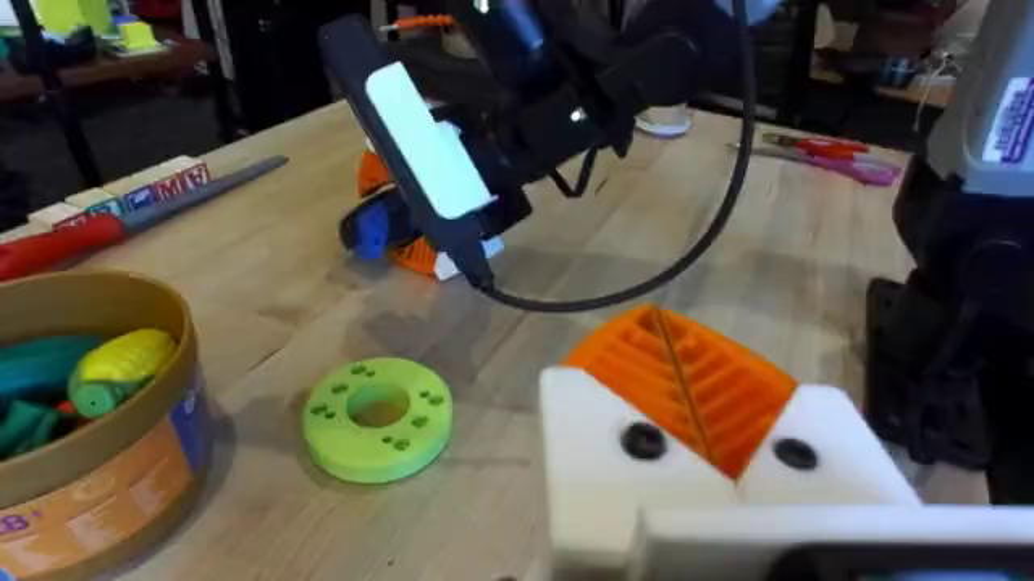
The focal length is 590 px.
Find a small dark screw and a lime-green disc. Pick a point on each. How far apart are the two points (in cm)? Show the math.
Small dark screw: pixel (643, 444), depth ≈ 11.1 cm
Lime-green disc: pixel (378, 405), depth ≈ 37.4 cm
Offset in the image plane ≈ 11.7 cm
Depth offset = 37.4 - 11.1 = 26.3 cm
Straight-line distance = sqrt(offset in the image plane^2 + depth offset^2) = sqrt(11.7^2 + 26.3^2) = 28.8 cm
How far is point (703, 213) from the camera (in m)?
0.628
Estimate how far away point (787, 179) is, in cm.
71.1
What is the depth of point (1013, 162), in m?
0.308
